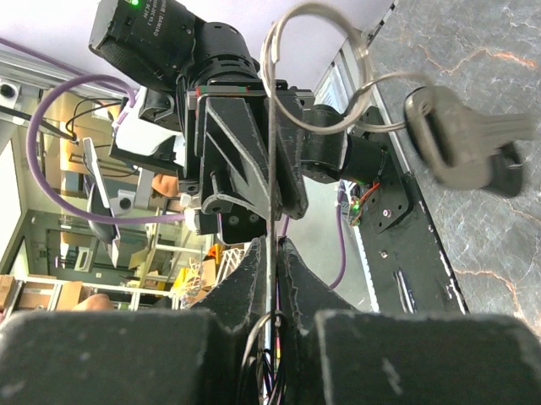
**What depth would a depth sensor at the camera report for the spot at (95, 269) in m?**
4.709 m

**Estimate depth: the spot at (213, 124). Give it in m.**
0.219 m

**Distance of the spot at (519, 50) from the lens in m?**
0.349 m

**Quick one: depth of the spot at (316, 343) in m?**
0.034 m

